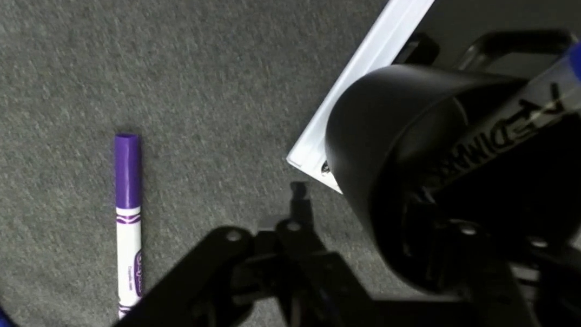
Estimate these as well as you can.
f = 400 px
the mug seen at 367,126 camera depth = 16 cm
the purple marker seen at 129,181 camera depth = 24 cm
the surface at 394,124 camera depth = 14 cm
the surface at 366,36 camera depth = 24 cm
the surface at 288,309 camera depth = 11 cm
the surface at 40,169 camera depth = 25 cm
